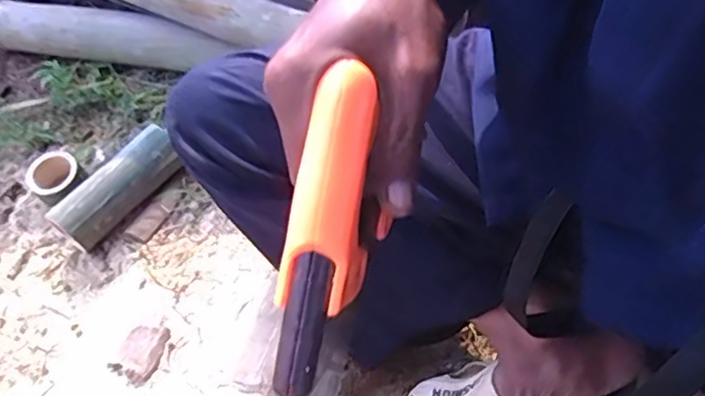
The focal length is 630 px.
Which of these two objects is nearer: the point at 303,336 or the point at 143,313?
the point at 303,336

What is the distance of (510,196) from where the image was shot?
429mm

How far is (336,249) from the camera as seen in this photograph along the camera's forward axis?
0.270m

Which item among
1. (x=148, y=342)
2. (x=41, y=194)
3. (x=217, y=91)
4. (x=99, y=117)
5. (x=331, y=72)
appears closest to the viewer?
(x=331, y=72)

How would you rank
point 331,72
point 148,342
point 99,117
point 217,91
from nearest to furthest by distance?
point 331,72 < point 217,91 < point 148,342 < point 99,117

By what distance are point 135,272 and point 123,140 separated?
21.1 cm

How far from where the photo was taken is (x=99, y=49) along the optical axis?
2.969 feet

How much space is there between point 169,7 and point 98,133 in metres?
0.195

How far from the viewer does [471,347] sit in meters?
0.660

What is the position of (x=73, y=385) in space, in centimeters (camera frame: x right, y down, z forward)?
(-29.5, 20.0, 68.0)

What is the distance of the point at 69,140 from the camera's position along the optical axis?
0.877 metres

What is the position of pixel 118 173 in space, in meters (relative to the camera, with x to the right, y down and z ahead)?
(-0.274, -0.029, 0.761)

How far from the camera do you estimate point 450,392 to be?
57.8cm

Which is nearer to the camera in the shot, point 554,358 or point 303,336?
point 303,336

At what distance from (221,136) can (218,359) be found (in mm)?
288

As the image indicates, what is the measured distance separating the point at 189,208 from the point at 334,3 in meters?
0.546

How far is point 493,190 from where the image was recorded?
0.435 metres

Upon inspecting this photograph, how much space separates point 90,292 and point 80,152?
0.696 feet

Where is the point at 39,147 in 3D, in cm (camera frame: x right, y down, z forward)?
(-42.1, -6.7, 88.2)

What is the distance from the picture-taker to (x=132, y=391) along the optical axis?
664mm

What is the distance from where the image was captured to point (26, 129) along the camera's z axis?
891mm

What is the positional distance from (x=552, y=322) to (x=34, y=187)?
0.640 m

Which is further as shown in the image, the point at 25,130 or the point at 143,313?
the point at 25,130
